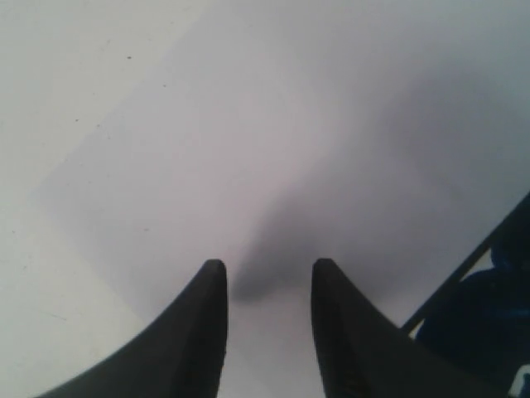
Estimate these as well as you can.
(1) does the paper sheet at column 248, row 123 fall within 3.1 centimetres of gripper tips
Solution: No
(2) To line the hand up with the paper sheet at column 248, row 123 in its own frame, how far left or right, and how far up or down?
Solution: 0.7 centimetres to the left, then 4.2 centimetres up
